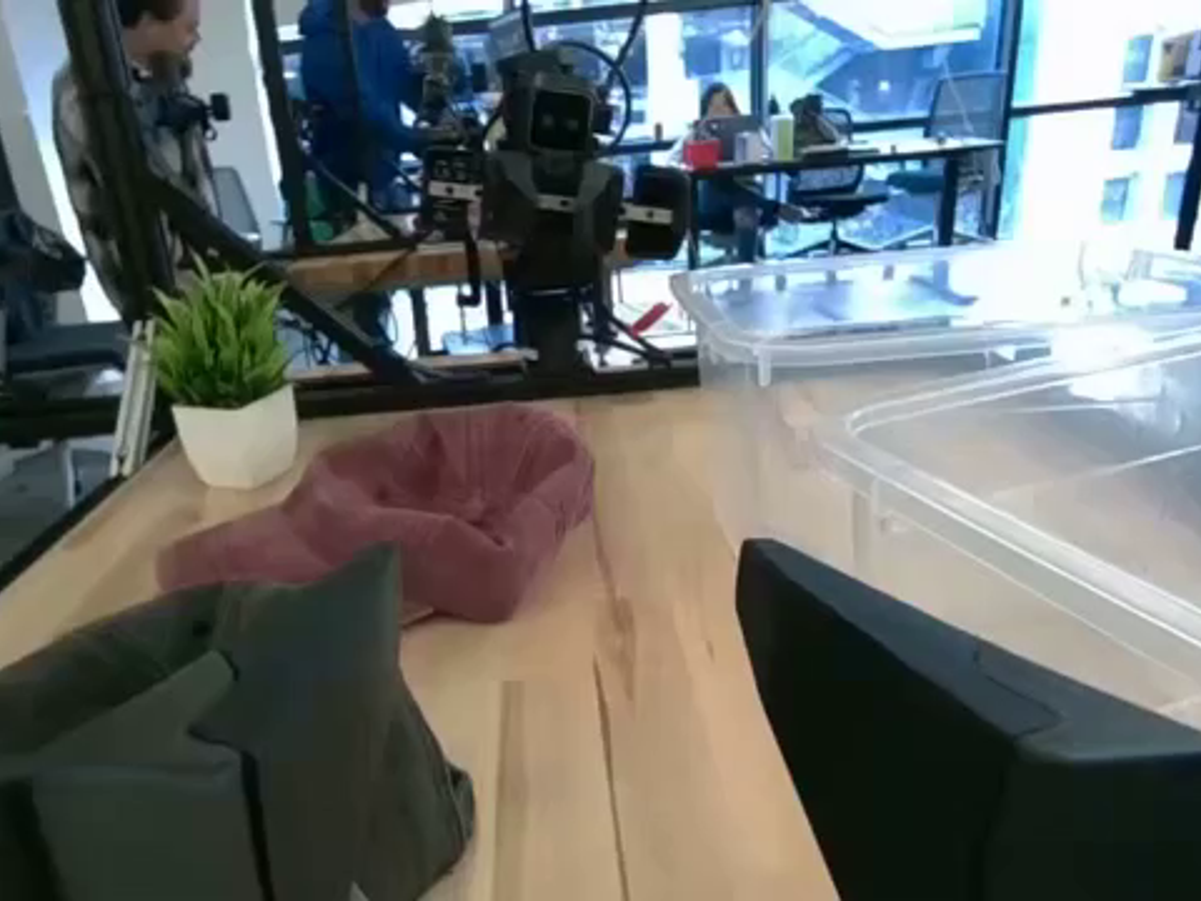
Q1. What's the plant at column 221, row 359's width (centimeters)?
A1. Approx. 8.5 centimeters

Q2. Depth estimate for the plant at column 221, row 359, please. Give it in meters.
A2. Approx. 0.577 meters

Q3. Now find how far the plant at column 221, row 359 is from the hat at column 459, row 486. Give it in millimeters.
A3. Approx. 197 millimeters

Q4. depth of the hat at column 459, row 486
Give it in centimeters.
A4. Approx. 53.7 centimeters

